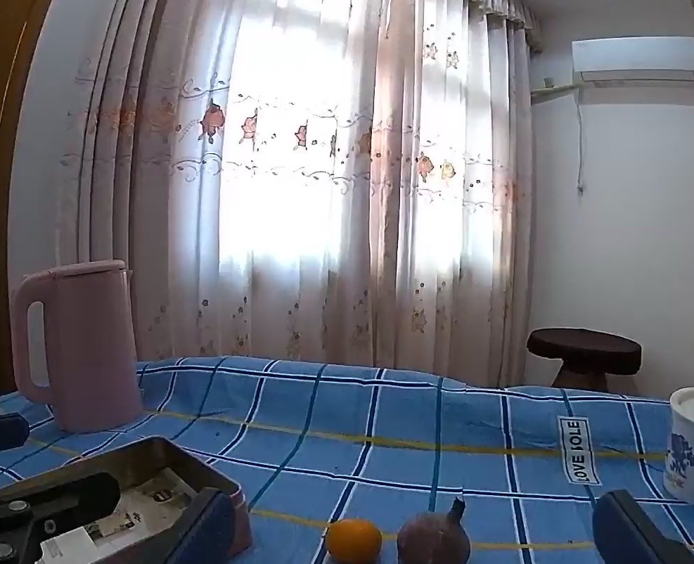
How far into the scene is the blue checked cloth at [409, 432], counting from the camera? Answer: 0.5 metres
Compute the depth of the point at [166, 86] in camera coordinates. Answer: 1.1 metres
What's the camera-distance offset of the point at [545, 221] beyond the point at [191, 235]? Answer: 1.3 metres
